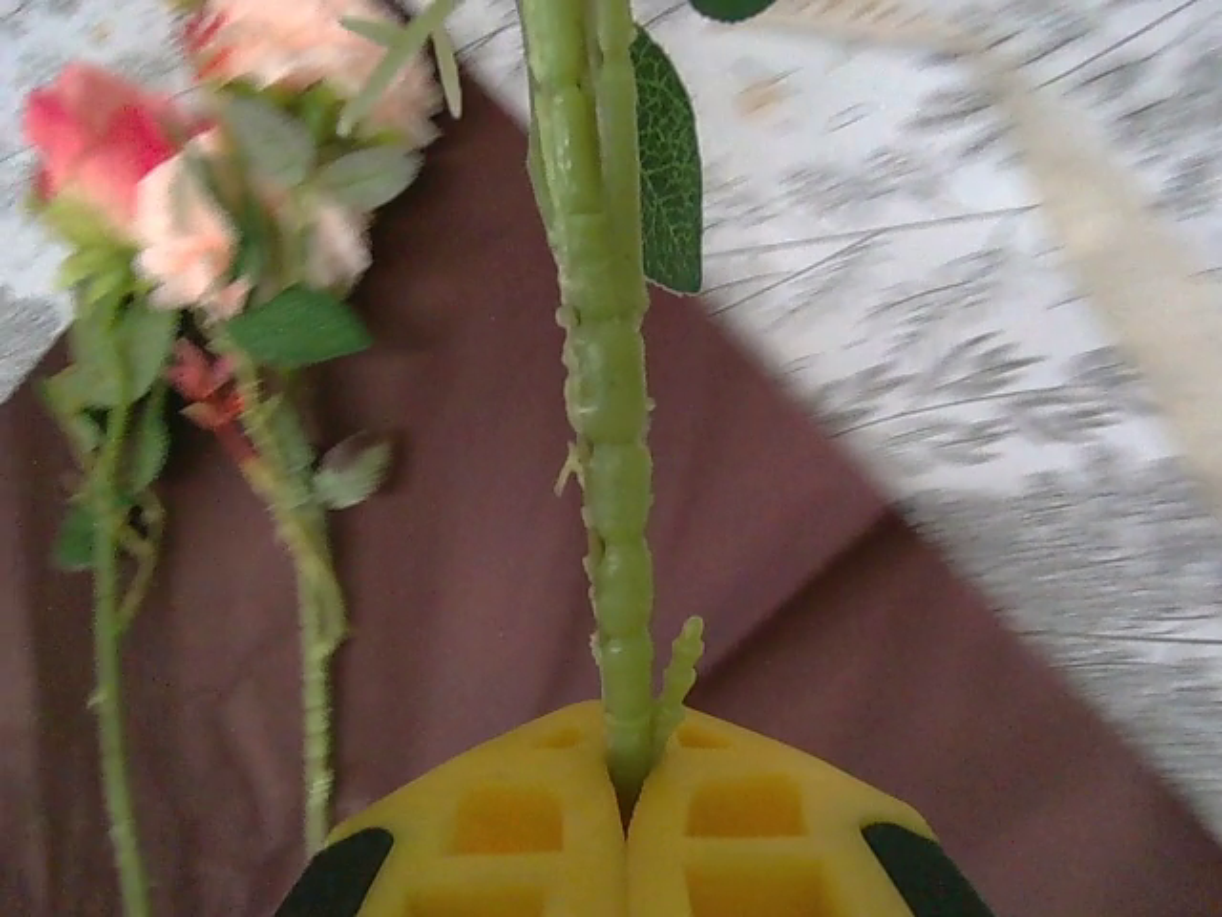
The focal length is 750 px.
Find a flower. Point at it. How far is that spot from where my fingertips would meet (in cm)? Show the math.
Where the fingertips would meet: at (626, 741), depth ≈ 9.3 cm
Flower: at (96, 128), depth ≈ 25.2 cm
Forward = object depth - fingertip depth = 25.2 - 9.3 = 15.9 cm
Right of the fingertips ≈ -17.9 cm
Down from the fingertips ≈ -14.8 cm
Distance = sqrt(forward^2 + right^2 + down^2) = sqrt(15.9^2 + (-17.9)^2 + (-14.8)^2) = 28.1 cm
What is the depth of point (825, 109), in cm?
22.8
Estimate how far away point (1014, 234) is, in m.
0.211
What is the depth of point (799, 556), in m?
0.224
